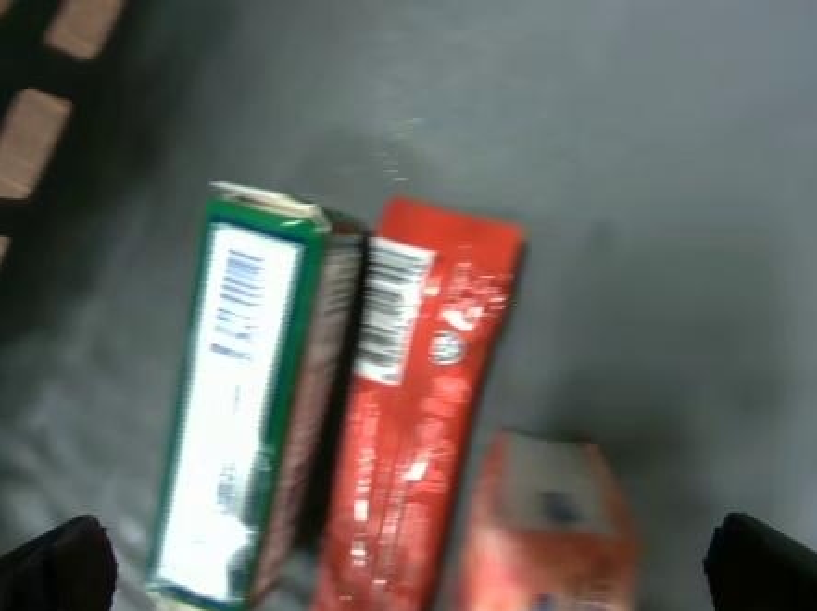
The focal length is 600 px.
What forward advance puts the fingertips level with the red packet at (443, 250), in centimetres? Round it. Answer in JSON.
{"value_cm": 6}

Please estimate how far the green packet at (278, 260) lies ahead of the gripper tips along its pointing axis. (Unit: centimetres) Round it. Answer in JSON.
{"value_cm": 4}

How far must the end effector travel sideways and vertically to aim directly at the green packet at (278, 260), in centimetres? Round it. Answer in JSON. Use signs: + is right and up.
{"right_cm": -3, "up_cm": 3}

